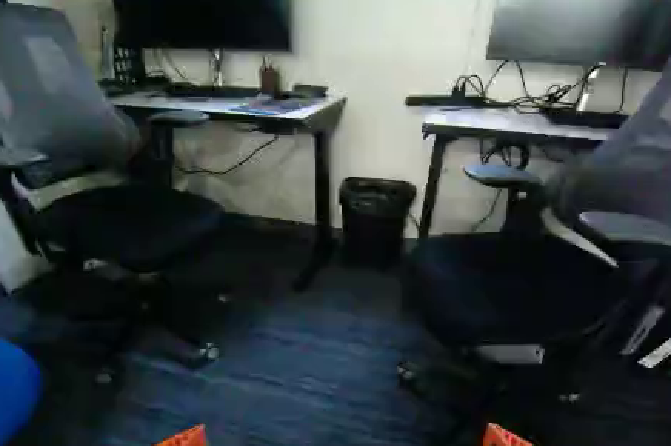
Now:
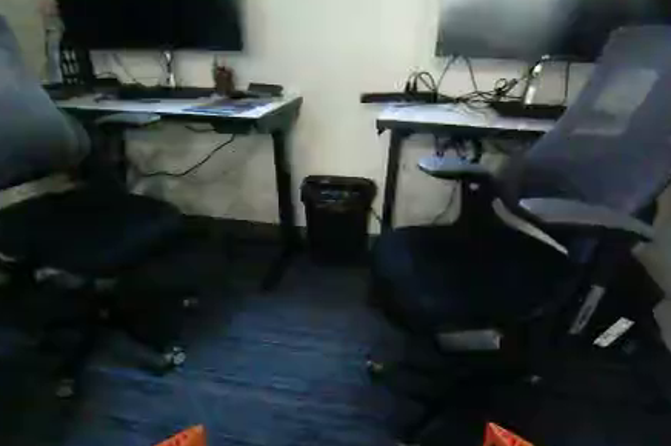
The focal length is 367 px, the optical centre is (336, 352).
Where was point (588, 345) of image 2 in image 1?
[635, 366]
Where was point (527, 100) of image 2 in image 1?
[579, 107]
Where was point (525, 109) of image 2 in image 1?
[578, 117]
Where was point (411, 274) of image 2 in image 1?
[452, 283]
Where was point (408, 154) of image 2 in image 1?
[451, 159]
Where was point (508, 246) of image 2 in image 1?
[555, 259]
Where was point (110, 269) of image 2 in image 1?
[153, 264]
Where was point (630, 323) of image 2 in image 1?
out of view
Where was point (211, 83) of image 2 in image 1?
[258, 83]
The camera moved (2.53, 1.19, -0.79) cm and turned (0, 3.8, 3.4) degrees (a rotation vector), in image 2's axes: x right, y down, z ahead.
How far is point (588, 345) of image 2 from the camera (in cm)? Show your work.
In image 1: (635, 366)
Lens distortion: small
Without the rotation = (635, 366) rotated by (0, -3.8, -3.4) degrees = (597, 349)
Parallax in x = 597 − 588 = 9 px, too small to triangulate
Estimated depth ≈ 154.6 cm
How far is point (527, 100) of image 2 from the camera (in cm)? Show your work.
In image 1: (579, 107)
Lens distortion: small
Without the rotation = (579, 107) rotated by (0, -3.8, -3.4) degrees = (531, 104)
Parallax in x = 531 − 527 = 4 px, too small to triangulate
Estimated depth ≈ 149.3 cm
